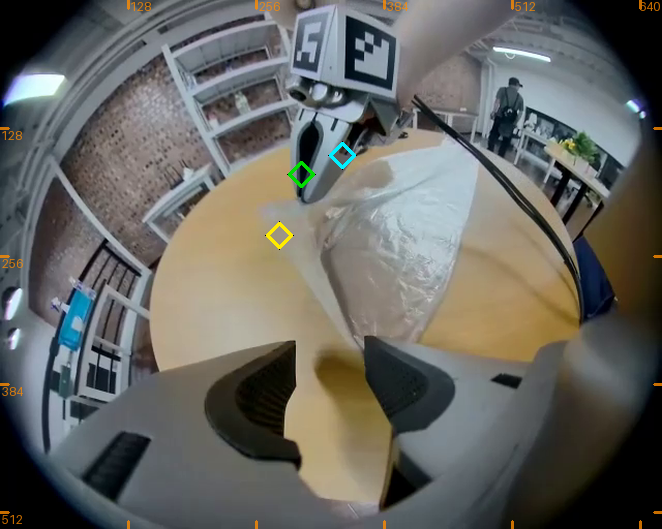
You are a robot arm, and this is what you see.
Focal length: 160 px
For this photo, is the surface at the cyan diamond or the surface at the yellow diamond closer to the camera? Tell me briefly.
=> Should be the surface at the cyan diamond.
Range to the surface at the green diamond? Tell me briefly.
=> I'd estimate 18.4 cm.
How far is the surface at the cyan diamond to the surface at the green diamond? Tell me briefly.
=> The distance is about 6.7 cm.
